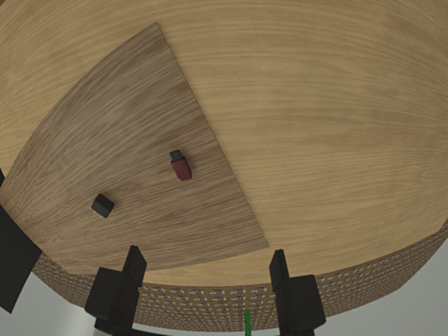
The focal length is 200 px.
Which of the plug at (180, 165) and the spot at (347, 198) is the camera farther from? The spot at (347, 198)
What depth would a depth sensor at the camera report for the spot at (370, 8)? Approx. 0.119 m
What is the depth value of the charger at (102, 206)? Approx. 0.237 m
In this picture, how far from the camera is the spot at (329, 152)? Approx. 0.215 m
Find the depth of the spot at (92, 235). Approx. 0.306 m
closer one? the spot at (358, 38) / the spot at (195, 213) The spot at (358, 38)
How far does the camera sit from the spot at (42, 102)? Approx. 0.173 m
